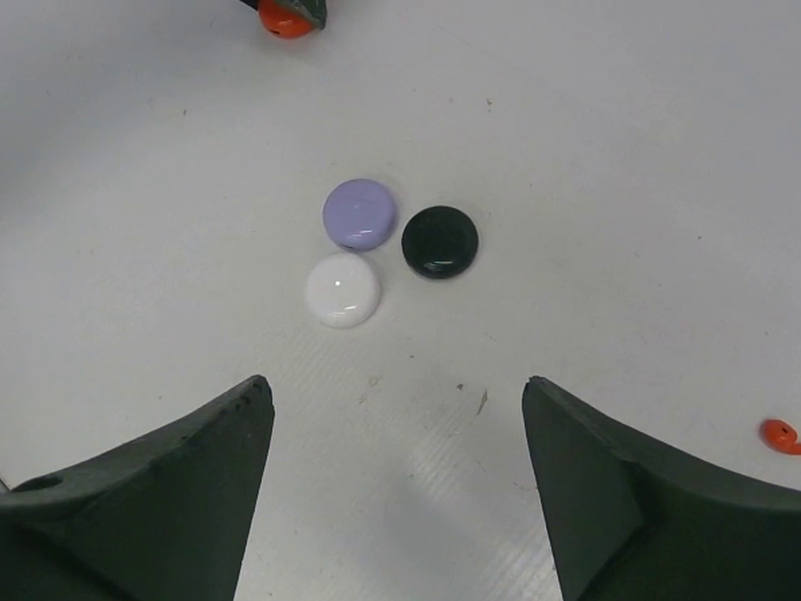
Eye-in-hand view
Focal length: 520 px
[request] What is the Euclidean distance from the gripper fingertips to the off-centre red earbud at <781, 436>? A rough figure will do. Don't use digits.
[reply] Ten inches.
